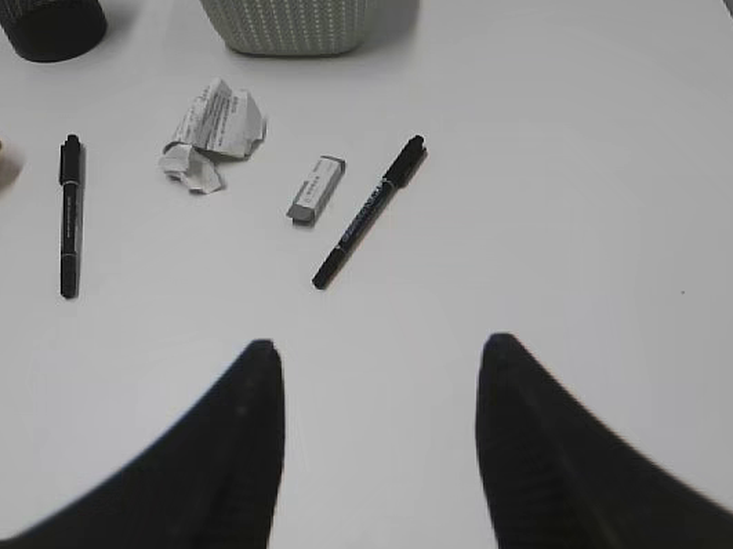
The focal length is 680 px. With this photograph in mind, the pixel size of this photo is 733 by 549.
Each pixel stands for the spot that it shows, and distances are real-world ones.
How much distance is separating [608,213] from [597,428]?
0.365 meters

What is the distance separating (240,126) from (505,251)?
0.200 meters

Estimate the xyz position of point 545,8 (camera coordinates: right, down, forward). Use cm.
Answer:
(15.0, -22.2, 55.6)

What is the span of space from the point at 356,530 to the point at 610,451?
0.866ft

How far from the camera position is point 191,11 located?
0.580 meters

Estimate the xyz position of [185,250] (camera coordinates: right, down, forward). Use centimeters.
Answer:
(-11.3, -1.5, 42.9)

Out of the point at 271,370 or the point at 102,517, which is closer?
the point at 102,517

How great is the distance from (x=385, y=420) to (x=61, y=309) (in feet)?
0.671

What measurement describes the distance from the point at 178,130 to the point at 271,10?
11.9 centimetres

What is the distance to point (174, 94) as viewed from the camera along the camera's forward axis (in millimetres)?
519

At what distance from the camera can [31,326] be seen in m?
0.403

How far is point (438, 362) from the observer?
37.2cm

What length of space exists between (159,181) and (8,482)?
0.677 feet

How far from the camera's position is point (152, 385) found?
376 mm

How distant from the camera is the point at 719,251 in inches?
15.90

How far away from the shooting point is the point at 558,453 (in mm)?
81

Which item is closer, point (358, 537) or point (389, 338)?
point (358, 537)

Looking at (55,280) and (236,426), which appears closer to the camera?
(236,426)

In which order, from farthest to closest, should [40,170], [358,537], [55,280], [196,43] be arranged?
[196,43]
[40,170]
[55,280]
[358,537]

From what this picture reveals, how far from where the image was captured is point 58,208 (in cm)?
45.6

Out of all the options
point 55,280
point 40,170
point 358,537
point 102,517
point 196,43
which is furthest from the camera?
point 196,43

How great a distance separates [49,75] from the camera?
540mm

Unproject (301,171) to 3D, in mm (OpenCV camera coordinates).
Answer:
(-44, -71, 464)
